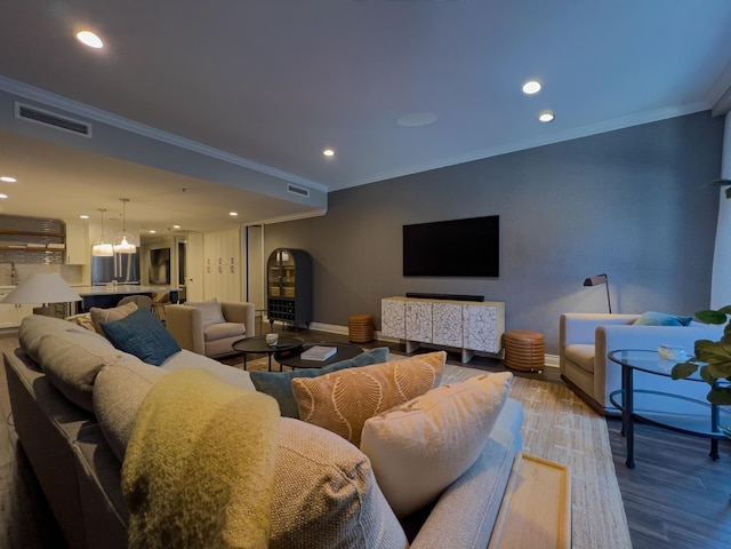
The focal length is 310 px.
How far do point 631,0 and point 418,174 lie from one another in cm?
302

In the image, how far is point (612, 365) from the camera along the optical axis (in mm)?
2371

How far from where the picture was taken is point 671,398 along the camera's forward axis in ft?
7.32

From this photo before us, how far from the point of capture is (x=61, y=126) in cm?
276

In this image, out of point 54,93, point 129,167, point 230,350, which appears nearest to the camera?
point 54,93

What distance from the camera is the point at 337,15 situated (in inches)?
75.4

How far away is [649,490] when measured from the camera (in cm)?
166

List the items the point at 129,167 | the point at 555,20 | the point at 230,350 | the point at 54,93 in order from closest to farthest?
the point at 555,20, the point at 54,93, the point at 129,167, the point at 230,350

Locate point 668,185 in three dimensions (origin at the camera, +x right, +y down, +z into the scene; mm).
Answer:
(3037, -886, 3131)

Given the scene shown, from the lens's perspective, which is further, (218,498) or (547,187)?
(547,187)

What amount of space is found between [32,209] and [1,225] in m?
1.61

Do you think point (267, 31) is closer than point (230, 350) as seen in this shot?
Yes

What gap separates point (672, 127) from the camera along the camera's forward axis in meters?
3.10

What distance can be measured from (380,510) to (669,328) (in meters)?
2.78

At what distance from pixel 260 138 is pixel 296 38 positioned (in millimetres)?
1668

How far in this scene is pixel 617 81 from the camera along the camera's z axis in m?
2.63

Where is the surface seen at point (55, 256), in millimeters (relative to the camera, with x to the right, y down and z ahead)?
(-6874, -392, 6930)

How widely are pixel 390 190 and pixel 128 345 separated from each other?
4.00 m

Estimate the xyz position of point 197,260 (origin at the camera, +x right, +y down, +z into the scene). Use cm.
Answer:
(-457, -39, 848)

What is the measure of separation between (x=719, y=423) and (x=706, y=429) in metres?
0.12

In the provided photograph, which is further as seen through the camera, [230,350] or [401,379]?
[230,350]

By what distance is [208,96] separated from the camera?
2721 millimetres

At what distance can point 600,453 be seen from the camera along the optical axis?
77.7 inches
